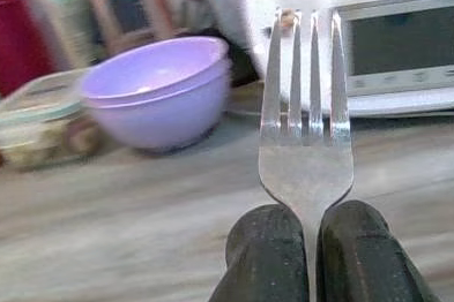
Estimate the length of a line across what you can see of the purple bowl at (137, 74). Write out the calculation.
Physical size ≈ 14.5 cm
Opposite edges: (81, 92), (226, 48)
Apparent size = √((226 - 81)² + (92 - 48)²) = 152 px
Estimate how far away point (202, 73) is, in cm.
41.5
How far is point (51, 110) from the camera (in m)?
0.45
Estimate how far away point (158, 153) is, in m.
0.47
